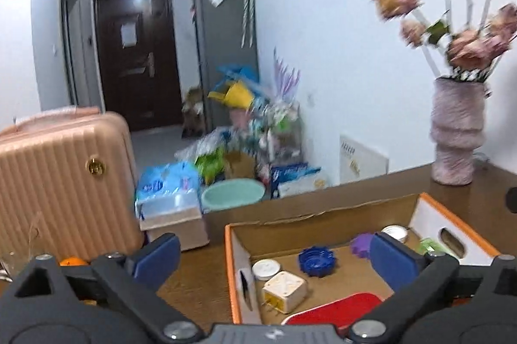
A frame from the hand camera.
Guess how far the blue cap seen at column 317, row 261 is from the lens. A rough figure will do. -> 17 inches
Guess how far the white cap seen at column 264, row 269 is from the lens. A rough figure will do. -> 18 inches
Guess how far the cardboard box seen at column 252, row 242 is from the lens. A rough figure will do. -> 19 inches
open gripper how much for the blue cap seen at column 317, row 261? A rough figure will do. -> 2 inches
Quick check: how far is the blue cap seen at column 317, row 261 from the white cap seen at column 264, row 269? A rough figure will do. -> 3 inches
